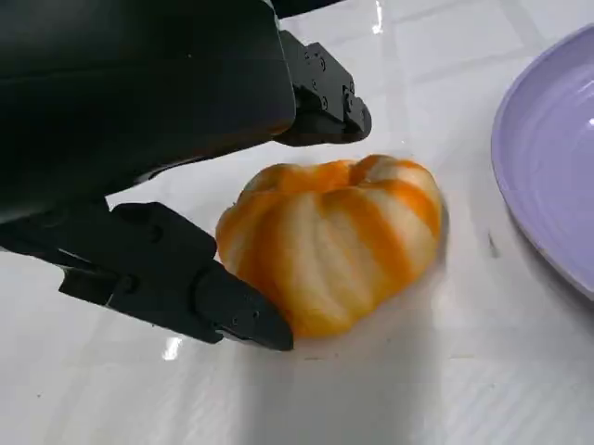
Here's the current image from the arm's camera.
Does pixel <47, 314> appear closer to the camera than pixel <126, 405> in this picture?
(1) Yes
(2) No
(2)
how far pixel <47, 314> from pixel <186, 346>
(1) 250 mm
(2) 125 mm
(3) 63 mm
(4) 31 mm
(2)
Depth of pixel <71, 399> from the viewer?
(1) 133 mm
(2) 193 mm
(2)
how far apart pixel <71, 399> and pixel <443, 300>
(1) 380 mm
(2) 102 mm
(3) 197 mm
(4) 53 mm
(3)
Say which is more distant from the camera: pixel <186, 346> or pixel <443, 300>.
(1) pixel <186, 346>
(2) pixel <443, 300>
(1)
Depth estimate for pixel <192, 112>, please.
(1) 46 mm
(2) 68 mm
(3) 31 mm
(2)
how far away is pixel <312, 368> from the camera in this shot
(1) 156 mm
(2) 261 mm
(1)
Give an estimate of the distance between pixel <192, 112> and pixel <312, 368>.
(1) 124 mm
(2) 57 mm
(1)
